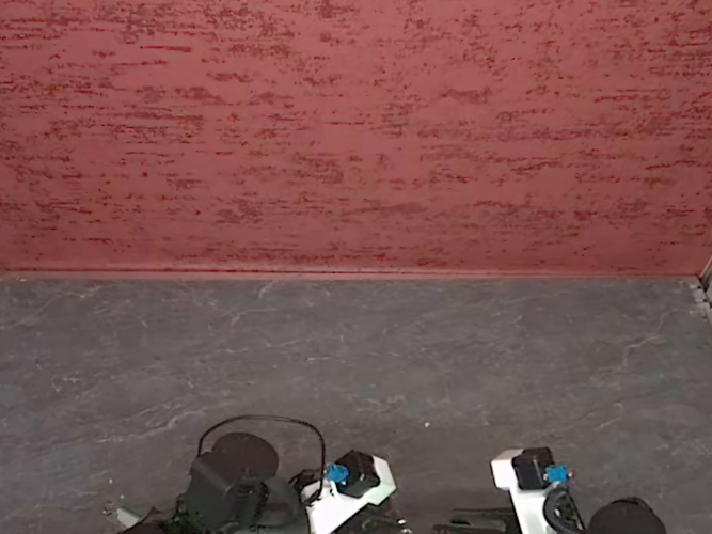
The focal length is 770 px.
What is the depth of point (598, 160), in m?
1.100
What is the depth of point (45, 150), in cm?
108.6
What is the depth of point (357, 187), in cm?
113.2
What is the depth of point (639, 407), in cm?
108.4
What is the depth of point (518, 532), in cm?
68.9
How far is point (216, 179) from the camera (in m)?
1.123
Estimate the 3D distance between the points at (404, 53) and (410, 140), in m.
0.131
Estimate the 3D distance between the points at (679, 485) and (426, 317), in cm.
42.2
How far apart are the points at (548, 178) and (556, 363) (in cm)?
26.9
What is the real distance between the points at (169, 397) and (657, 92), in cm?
77.6
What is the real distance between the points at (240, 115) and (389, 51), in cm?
21.4
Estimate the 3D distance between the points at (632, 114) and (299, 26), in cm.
46.6
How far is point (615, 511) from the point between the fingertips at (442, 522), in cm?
19.2
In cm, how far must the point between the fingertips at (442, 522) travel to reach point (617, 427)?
41.5
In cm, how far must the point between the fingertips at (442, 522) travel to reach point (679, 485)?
41.7
